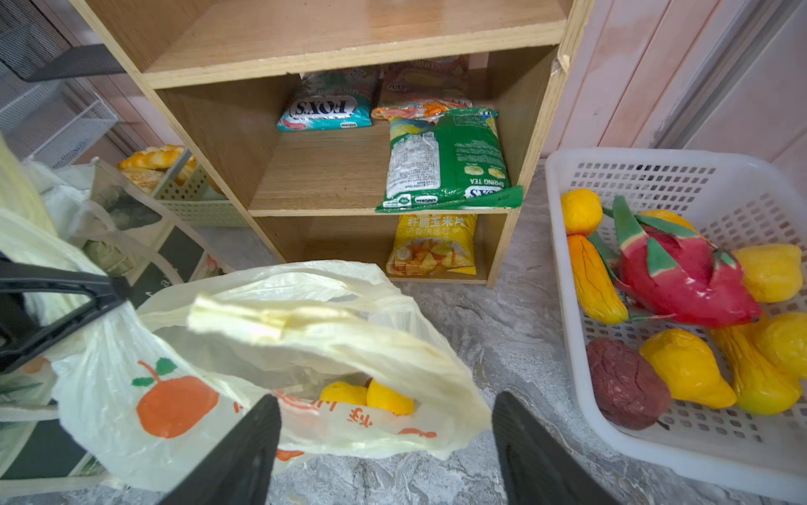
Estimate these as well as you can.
Which vertical edge of the picture, right or left, is nearest to the bright yellow lemon-like fruit at x=581, y=204? -> right
Would shifting the green snack packet at x=447, y=162 a little to the left in the picture bring it closer to the bright yellow lemon-like fruit at x=581, y=204 there? -> no
